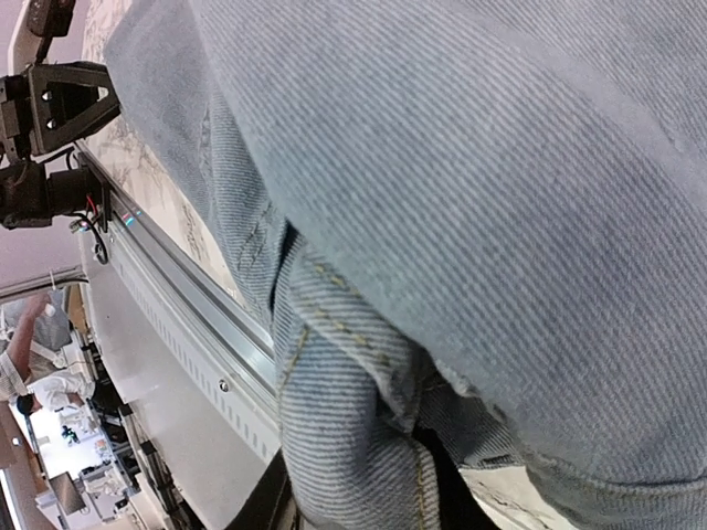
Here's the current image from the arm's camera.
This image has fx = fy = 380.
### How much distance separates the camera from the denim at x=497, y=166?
5.0cm

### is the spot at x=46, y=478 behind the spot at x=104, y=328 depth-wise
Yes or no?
yes

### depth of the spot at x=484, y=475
12.6cm

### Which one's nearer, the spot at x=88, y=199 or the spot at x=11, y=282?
the spot at x=88, y=199

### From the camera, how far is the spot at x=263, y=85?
6.1cm

